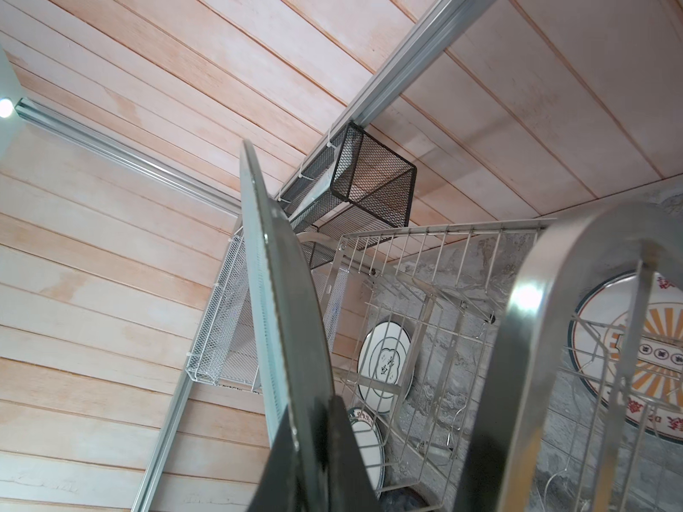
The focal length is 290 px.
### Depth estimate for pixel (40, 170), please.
54.5 centimeters or so.

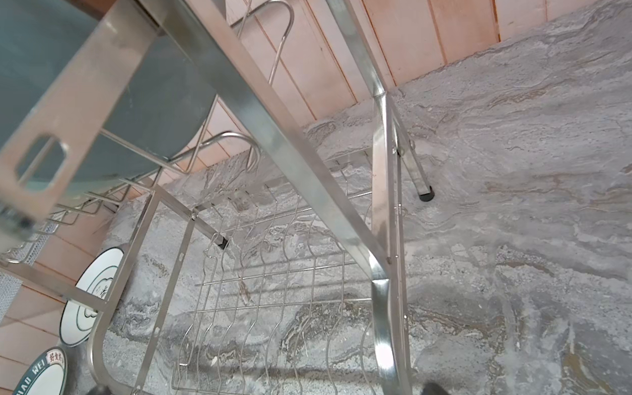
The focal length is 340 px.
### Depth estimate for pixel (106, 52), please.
7.6 centimeters or so.

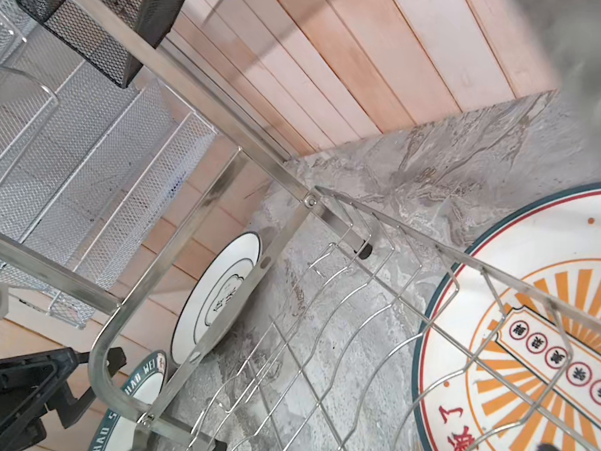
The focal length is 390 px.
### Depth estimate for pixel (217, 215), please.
75.2 centimeters or so.

